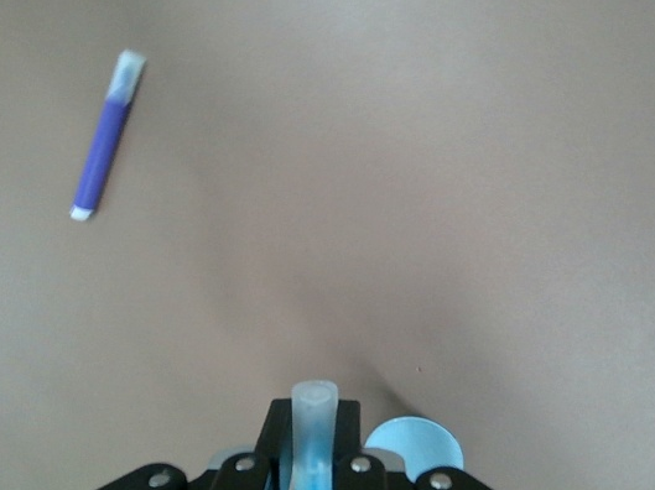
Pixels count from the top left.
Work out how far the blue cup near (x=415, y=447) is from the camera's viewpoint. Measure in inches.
14.9
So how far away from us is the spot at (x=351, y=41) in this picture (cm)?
33.7
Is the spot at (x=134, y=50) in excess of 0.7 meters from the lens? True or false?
false
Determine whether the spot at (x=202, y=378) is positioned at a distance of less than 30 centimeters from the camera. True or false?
false
